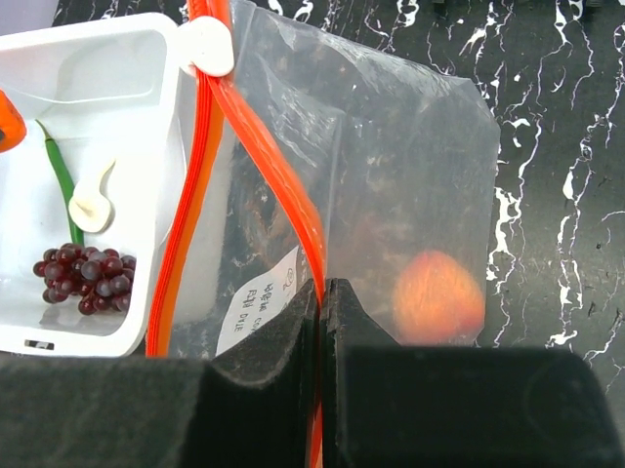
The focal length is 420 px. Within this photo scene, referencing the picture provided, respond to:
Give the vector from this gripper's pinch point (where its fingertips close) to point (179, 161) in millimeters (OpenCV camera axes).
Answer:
(-121, -83, 236)

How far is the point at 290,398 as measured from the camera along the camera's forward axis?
7.5 cm

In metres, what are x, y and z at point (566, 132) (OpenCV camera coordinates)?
(0.240, -0.096, 0.380)

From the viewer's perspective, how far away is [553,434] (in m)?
0.03

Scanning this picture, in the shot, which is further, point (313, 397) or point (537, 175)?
point (537, 175)

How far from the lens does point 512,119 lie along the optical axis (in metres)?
0.40

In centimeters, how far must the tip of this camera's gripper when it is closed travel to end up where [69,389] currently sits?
11.8

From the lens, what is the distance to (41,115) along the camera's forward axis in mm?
629

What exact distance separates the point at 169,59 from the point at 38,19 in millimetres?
473

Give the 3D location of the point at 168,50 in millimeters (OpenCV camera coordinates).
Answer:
(-126, -162, 384)

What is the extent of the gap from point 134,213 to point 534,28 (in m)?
0.51

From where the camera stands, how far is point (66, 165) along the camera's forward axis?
61.7 centimetres

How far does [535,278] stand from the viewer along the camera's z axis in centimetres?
37.0

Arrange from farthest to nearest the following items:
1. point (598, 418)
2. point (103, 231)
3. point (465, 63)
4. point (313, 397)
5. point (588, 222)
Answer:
point (103, 231) > point (465, 63) > point (588, 222) > point (313, 397) > point (598, 418)

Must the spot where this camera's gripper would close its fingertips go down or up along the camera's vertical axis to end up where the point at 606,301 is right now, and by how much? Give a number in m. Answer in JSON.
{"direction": "down", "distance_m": 0.040}

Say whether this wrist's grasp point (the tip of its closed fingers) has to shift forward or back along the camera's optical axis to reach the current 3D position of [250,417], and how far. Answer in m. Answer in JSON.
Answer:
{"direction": "back", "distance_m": 0.100}

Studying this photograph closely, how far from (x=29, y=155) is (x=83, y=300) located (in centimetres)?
28.1

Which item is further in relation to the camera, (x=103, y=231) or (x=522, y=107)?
(x=103, y=231)

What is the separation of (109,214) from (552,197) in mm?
513

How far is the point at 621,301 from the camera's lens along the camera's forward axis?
0.34m

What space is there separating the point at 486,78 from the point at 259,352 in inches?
16.66

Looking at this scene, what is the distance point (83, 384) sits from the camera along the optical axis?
34mm

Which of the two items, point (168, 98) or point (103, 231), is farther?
point (103, 231)

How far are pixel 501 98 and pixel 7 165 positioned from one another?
67.4 centimetres

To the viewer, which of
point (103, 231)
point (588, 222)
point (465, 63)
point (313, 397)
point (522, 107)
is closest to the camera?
point (313, 397)

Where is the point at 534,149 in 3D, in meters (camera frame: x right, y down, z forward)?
(0.212, -0.081, 0.388)

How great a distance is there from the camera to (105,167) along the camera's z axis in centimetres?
58.2
